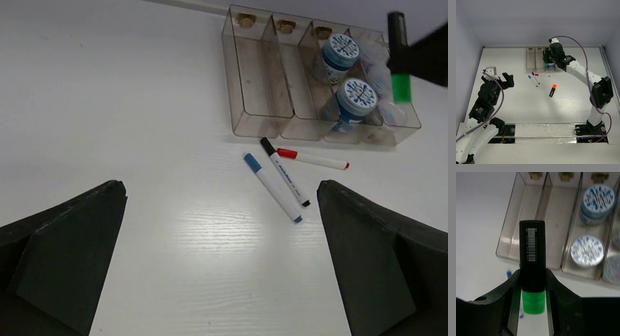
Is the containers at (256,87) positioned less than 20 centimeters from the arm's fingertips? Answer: no
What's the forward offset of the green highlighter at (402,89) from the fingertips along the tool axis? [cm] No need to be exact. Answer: 20 centimeters
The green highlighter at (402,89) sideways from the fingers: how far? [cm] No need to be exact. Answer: right 19 centimeters
